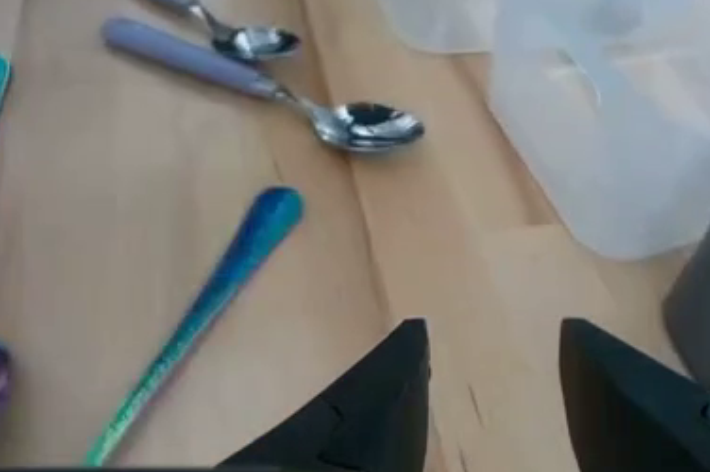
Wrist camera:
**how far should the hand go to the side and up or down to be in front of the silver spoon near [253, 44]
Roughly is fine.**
left 4 inches and up 2 inches

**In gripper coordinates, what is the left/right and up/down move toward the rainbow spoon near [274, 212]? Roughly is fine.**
left 3 inches and down 1 inch

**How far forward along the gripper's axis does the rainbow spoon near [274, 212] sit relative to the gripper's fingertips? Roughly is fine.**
5 inches

